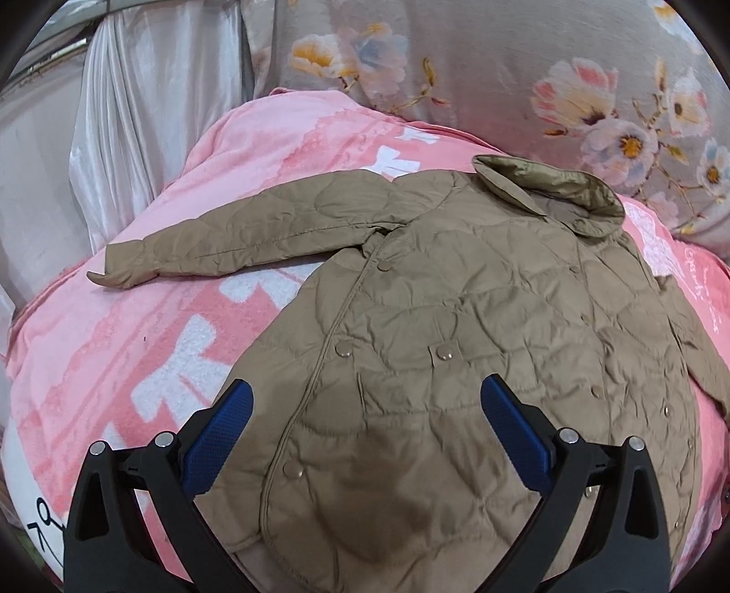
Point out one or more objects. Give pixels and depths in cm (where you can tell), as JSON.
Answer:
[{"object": "glossy satin curtain", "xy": [137, 91]}, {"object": "fuzzy fleece blanket", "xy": [137, 347], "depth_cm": 22.4}]

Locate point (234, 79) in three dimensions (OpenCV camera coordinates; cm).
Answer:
(-31.3, -52.3, 46.8)

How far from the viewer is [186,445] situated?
0.203 ft

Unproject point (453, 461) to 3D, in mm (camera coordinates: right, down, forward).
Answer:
(56, 104, 149)

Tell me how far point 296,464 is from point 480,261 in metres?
0.25

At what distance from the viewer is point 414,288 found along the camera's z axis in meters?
0.25

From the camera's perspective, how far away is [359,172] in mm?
390

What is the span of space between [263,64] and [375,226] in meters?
0.56

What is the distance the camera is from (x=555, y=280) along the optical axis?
10.20 inches

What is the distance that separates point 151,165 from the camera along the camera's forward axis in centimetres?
39.6

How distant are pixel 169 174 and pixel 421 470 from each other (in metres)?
0.66

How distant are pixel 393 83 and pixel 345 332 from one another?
60.3 cm

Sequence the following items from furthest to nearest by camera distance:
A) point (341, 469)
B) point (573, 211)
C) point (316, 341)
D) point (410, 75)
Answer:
point (410, 75) > point (573, 211) > point (316, 341) > point (341, 469)

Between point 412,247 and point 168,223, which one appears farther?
point 168,223

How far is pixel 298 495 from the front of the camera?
13.7 cm

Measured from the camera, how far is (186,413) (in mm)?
188

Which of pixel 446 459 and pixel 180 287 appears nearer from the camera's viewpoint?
pixel 446 459

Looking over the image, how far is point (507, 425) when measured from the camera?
0.270 ft
